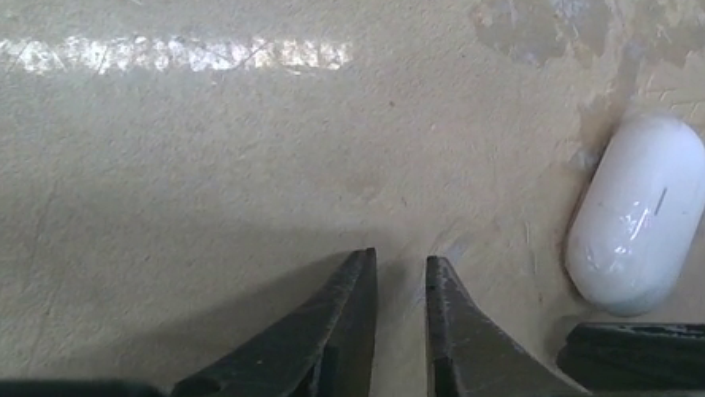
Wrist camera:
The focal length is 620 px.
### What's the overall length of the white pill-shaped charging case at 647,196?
2.5 inches

